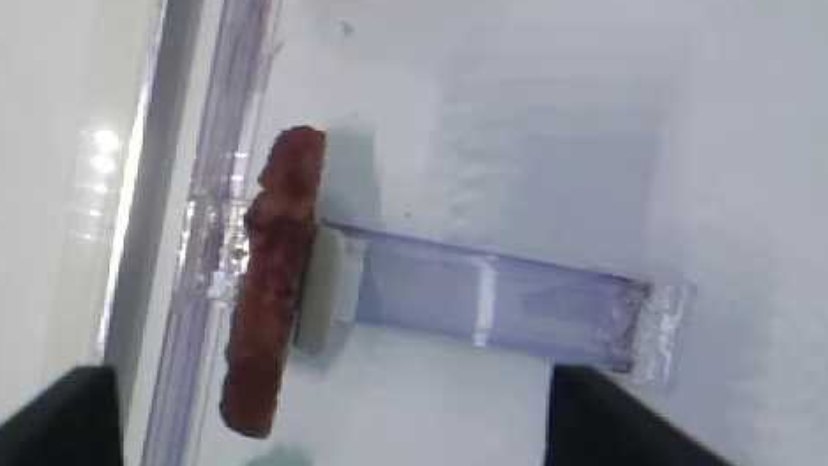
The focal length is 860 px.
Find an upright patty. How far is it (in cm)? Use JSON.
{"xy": [269, 308], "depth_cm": 21.2}
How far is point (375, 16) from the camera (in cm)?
29.9
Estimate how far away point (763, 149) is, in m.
0.303
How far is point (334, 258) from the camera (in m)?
0.264
